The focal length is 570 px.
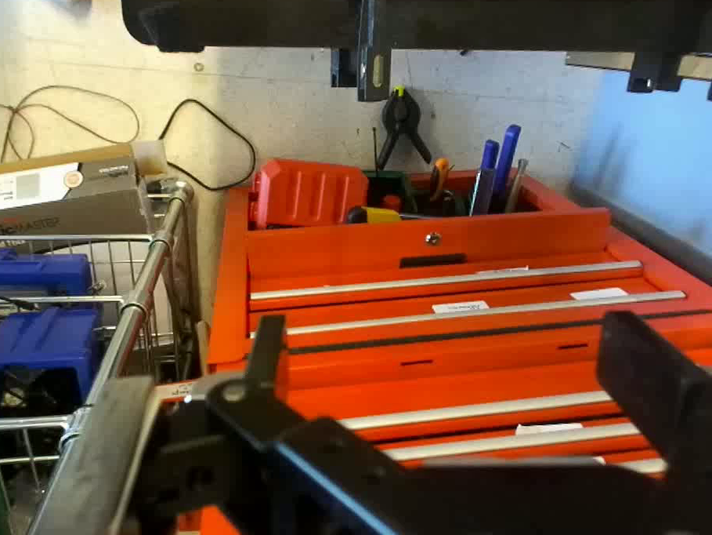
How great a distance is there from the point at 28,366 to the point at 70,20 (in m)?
0.719

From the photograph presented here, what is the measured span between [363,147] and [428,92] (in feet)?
0.564

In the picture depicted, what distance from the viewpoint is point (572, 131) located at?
126.3 cm

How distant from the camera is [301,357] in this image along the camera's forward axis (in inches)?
24.36

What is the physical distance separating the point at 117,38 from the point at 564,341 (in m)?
0.904

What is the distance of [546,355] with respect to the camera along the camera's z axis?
638 millimetres

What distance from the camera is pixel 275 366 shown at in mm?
126

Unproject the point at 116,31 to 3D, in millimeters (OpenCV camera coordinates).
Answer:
(-426, -419, 1019)

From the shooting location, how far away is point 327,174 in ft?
3.429

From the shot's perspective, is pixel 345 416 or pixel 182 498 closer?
pixel 182 498

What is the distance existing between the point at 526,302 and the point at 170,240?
0.531m

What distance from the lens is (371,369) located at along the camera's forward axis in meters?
0.608

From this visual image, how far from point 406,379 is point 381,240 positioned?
11.10 inches

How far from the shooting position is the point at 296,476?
0.087 meters

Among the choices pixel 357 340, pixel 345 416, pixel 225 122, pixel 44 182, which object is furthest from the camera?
pixel 225 122

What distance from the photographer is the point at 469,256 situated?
0.886 m

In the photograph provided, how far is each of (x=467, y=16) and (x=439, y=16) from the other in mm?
20

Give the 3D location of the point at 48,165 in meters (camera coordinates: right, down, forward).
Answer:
(-0.525, -0.175, 0.974)

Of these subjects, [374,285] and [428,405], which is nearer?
[428,405]

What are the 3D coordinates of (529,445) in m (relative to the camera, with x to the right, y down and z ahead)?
(0.152, 0.156, 0.507)

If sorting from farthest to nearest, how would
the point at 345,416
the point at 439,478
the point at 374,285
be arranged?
the point at 374,285, the point at 345,416, the point at 439,478

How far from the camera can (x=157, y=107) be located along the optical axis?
42.57 inches

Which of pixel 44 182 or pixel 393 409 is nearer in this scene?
pixel 393 409
